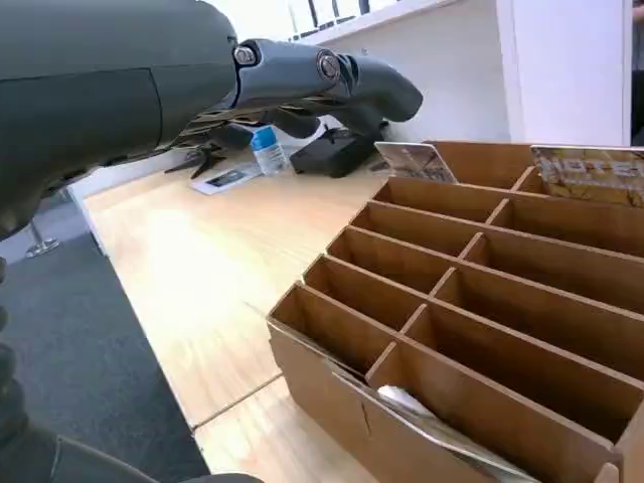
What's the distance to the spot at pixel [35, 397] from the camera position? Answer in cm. 157.6
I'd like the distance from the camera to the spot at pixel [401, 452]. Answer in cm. 20.3
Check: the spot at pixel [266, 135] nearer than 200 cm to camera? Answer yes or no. Yes
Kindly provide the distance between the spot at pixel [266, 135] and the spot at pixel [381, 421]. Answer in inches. 32.7
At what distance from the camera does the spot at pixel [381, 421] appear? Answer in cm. 20.5
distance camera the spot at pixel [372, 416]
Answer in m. 0.212
